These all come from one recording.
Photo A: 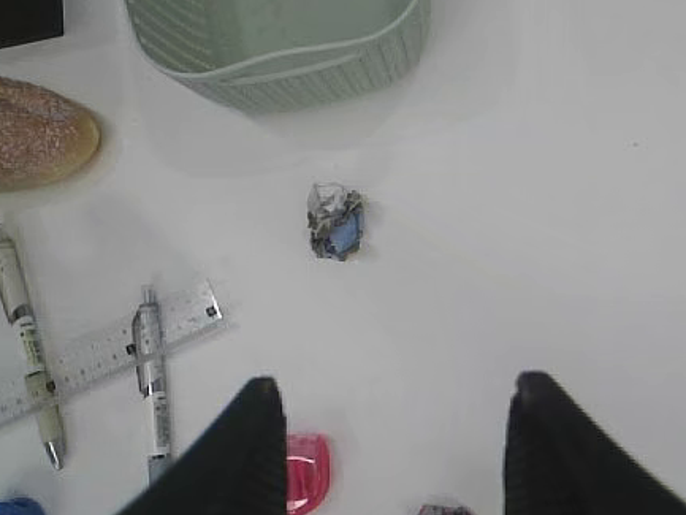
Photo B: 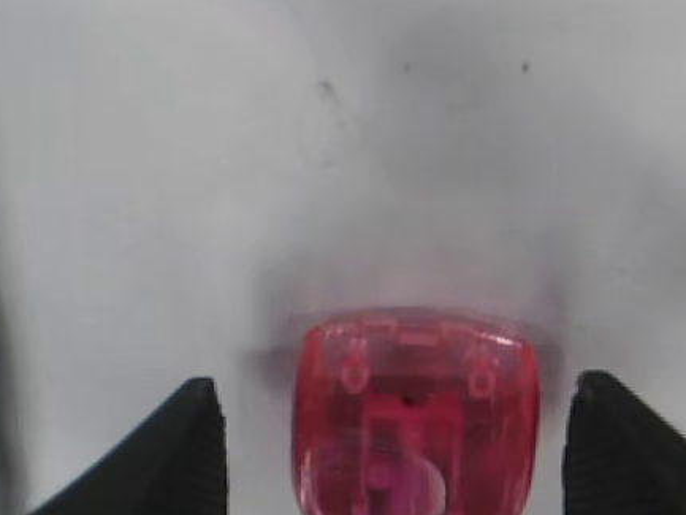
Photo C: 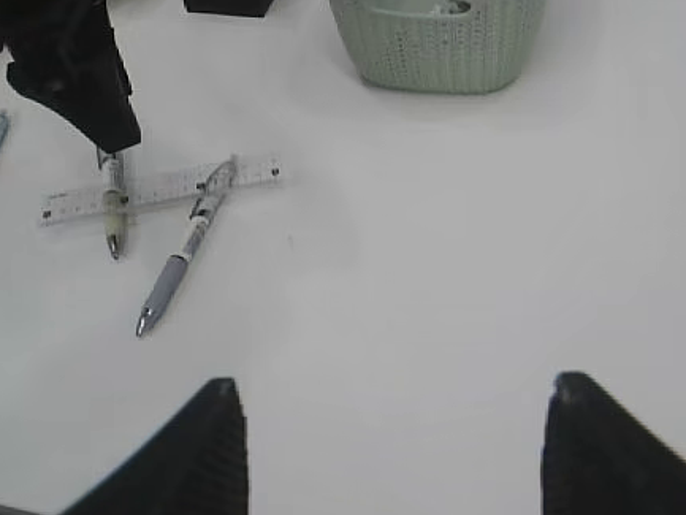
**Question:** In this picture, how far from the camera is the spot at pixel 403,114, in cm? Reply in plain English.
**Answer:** The camera depth at the spot at pixel 403,114 is 55.8 cm.

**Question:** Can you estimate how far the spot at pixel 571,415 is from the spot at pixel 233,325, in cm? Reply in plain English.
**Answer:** The straight-line distance between the spot at pixel 233,325 and the spot at pixel 571,415 is 37.3 cm.

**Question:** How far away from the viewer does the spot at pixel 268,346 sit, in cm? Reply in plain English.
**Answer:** The distance between the lens and the spot at pixel 268,346 is 45.0 cm.

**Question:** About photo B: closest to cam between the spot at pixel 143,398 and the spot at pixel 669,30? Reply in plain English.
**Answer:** Checking the spot at pixel 143,398 against the spot at pixel 669,30, the one with less depth is the spot at pixel 669,30.

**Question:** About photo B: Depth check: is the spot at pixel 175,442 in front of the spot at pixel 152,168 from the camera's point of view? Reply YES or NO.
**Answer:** YES

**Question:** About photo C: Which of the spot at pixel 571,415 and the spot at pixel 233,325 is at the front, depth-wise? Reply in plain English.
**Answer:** Out of the spot at pixel 571,415 and the spot at pixel 233,325, closest to the camera is the spot at pixel 571,415.

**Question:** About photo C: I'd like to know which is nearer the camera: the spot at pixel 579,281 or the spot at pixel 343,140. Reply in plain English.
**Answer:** Of the spot at pixel 579,281 and the spot at pixel 343,140, nearest the camera position is the spot at pixel 579,281.

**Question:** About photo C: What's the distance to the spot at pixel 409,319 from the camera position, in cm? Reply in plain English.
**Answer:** The estimated depth of the spot at pixel 409,319 from the camera is 44.6 cm.

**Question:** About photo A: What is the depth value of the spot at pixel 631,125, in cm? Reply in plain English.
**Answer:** The photo places the spot at pixel 631,125 at a depth of 41.4 cm.

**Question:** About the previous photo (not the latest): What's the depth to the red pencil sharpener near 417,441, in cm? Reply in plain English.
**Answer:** In camera coordinates, the red pencil sharpener near 417,441 has a depth of 11.6 cm.

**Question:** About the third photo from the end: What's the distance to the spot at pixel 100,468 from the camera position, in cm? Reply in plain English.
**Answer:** The distance from the camera to the spot at pixel 100,468 is 45.2 cm.

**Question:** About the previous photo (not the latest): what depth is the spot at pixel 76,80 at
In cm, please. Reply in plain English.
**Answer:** The distance between the lens and the spot at pixel 76,80 is 11.6 cm.

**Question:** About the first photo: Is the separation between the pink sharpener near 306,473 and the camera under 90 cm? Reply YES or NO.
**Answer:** YES

